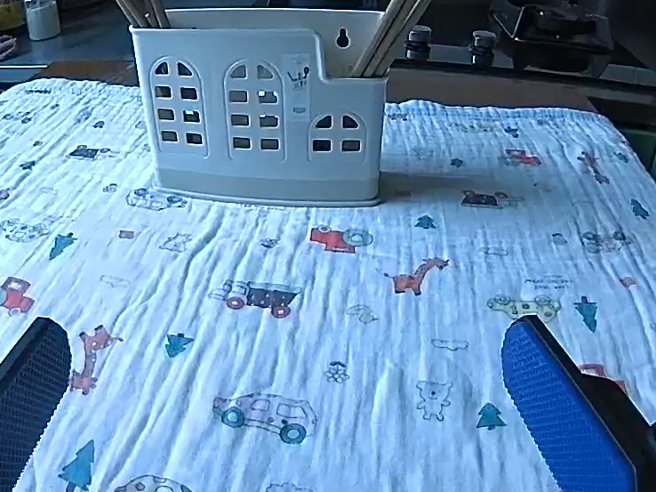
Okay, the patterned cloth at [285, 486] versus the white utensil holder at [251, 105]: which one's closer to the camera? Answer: patterned cloth
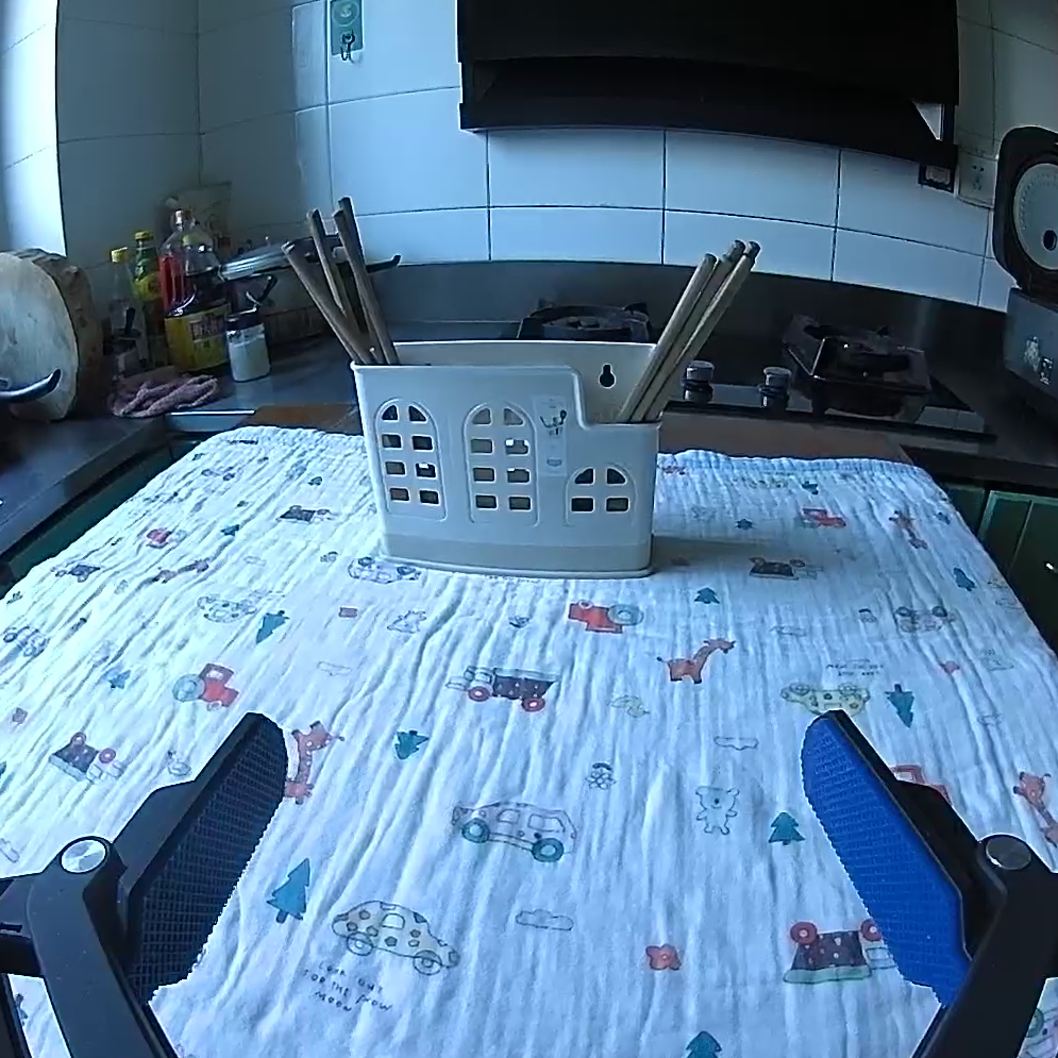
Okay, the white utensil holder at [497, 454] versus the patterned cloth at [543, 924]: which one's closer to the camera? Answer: patterned cloth
